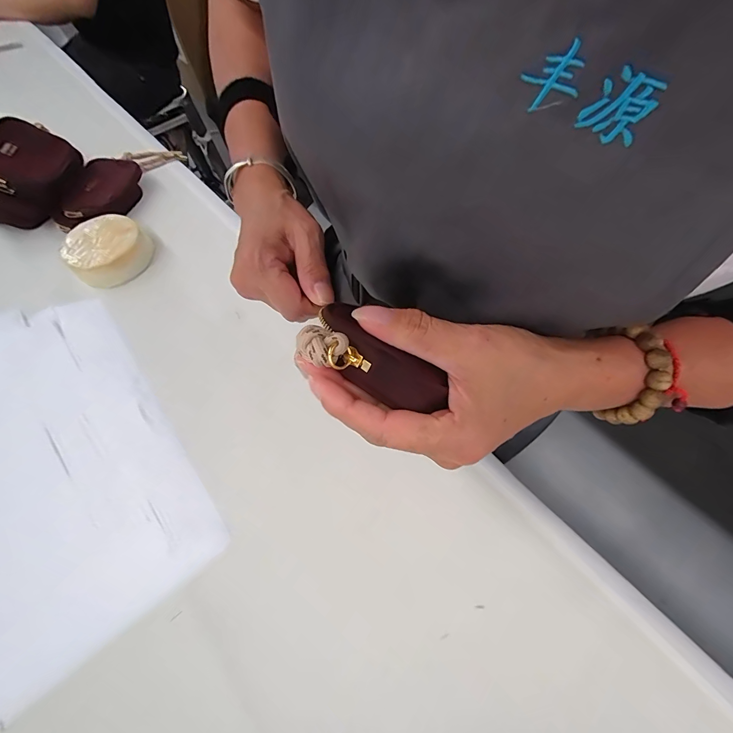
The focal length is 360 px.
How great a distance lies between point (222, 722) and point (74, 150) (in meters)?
0.708

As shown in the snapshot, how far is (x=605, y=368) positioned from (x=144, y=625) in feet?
1.179

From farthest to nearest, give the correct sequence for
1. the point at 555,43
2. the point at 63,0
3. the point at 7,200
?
the point at 63,0 > the point at 7,200 > the point at 555,43

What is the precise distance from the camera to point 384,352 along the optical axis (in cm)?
17.1

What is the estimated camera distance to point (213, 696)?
26.4 centimetres

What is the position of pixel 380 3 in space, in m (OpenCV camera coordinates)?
(0.005, -0.134, 0.132)

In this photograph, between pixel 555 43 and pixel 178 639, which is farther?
pixel 178 639

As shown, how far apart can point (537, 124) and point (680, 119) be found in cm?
3.7

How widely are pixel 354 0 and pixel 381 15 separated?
14mm

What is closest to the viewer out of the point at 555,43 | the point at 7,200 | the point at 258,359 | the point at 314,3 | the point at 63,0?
the point at 555,43

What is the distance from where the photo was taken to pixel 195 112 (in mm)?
1325

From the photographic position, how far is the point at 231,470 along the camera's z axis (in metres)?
0.349

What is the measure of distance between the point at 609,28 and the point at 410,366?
12.5 cm

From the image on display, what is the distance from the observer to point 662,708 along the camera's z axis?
0.829 ft

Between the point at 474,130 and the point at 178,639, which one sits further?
the point at 178,639

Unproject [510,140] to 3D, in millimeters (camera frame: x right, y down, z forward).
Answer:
(48, -76, 120)

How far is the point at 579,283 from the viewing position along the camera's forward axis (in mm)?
140

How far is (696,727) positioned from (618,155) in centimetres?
37.1

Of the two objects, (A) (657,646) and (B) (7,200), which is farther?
(B) (7,200)

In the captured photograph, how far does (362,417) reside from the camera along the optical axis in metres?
0.159

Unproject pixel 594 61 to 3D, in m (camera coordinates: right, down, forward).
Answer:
(0.064, -0.086, 0.101)

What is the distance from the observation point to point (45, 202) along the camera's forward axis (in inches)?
19.49

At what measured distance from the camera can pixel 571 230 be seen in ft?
0.423
